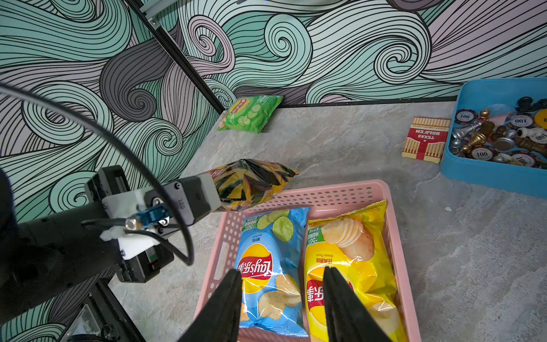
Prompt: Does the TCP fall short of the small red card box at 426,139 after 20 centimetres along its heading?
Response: Yep

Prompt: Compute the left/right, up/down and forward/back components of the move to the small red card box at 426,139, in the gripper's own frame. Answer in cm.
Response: Move the gripper 29.9 centimetres to the right, 3.6 centimetres down and 31.5 centimetres forward.

